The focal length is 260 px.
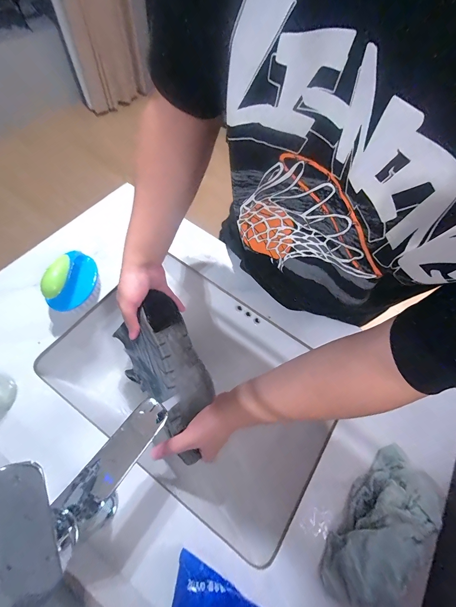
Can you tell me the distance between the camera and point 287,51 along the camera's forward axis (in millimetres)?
180

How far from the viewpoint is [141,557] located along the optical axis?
31.8cm

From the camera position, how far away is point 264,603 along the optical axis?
296 mm

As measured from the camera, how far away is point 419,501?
0.341 meters

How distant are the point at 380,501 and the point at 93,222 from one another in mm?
669

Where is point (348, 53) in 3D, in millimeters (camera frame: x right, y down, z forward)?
(76, -159, 167)

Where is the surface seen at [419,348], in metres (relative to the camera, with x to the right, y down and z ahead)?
(0.179, 0.042, 0.247)

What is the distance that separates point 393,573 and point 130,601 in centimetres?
29.8

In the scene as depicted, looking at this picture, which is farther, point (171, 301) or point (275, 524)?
point (171, 301)

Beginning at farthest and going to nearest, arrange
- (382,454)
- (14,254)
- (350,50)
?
(14,254)
(382,454)
(350,50)

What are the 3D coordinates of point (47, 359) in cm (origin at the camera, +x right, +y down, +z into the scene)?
(-29.1, 9.1, 42.6)

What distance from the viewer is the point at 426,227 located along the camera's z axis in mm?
167

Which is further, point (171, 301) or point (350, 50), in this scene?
point (171, 301)

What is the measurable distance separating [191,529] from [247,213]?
0.405m

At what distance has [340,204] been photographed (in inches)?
9.05

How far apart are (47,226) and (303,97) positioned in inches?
91.24

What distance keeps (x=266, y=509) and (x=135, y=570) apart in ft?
0.573

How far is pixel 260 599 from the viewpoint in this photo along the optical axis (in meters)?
0.298

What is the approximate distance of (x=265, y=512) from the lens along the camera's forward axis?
1.202 feet

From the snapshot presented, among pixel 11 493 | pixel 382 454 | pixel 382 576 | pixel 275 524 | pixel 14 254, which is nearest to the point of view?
pixel 11 493

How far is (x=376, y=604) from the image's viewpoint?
29.9 centimetres

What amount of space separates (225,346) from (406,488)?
357mm

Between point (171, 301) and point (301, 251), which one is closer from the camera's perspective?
point (301, 251)
